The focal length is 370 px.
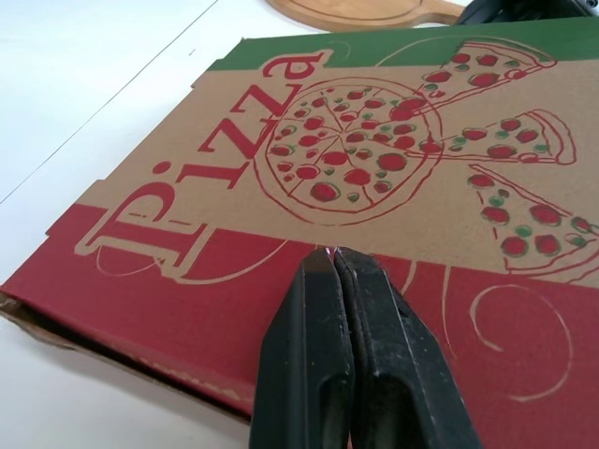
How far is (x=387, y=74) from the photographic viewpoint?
184 millimetres

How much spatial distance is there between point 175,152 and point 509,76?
151mm

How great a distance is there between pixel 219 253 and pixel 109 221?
5.7 cm

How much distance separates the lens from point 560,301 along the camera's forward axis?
0.091 meters

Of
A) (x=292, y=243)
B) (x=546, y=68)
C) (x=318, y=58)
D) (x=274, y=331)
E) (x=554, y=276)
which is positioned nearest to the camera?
(x=274, y=331)

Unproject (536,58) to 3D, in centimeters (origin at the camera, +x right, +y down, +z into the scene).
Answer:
(10.2, -7.1, 16.5)

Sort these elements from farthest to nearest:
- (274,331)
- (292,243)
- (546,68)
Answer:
(546,68) → (292,243) → (274,331)

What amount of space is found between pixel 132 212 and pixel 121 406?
81 millimetres

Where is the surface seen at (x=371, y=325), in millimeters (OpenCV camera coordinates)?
(12, 18, 65)

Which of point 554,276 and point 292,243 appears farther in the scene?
point 292,243

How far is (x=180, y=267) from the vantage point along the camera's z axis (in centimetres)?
12.6

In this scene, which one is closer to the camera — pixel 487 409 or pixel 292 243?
pixel 487 409

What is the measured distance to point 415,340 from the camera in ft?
0.214

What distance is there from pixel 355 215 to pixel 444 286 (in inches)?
1.48

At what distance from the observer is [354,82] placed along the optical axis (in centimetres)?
18.5

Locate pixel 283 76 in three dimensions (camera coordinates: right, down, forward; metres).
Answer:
(-0.011, -0.080, 0.206)

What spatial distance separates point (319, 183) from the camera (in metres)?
0.140

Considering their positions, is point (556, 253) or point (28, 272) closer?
point (556, 253)

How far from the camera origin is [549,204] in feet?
0.366

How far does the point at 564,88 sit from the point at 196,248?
15.2 centimetres

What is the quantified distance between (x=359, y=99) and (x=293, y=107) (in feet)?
0.105

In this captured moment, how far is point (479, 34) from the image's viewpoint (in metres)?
0.191

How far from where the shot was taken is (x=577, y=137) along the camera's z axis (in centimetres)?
12.7
